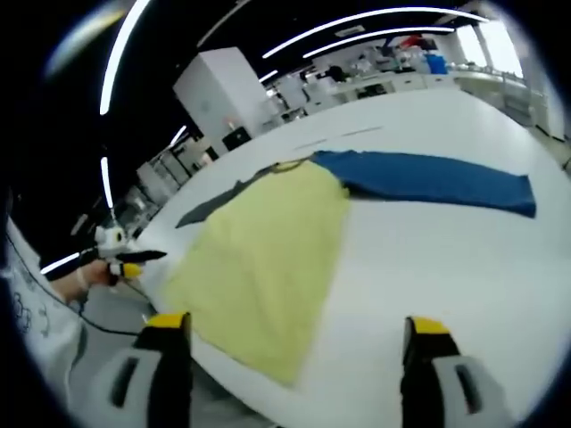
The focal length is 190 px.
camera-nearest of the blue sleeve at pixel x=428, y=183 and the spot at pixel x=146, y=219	the blue sleeve at pixel x=428, y=183
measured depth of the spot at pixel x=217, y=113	2.437 m
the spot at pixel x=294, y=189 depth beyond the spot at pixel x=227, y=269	0.080 m
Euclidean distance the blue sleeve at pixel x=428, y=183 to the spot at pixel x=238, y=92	3.165 m
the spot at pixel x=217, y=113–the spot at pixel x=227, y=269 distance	3.127 m
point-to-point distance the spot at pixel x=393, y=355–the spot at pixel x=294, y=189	0.307 m
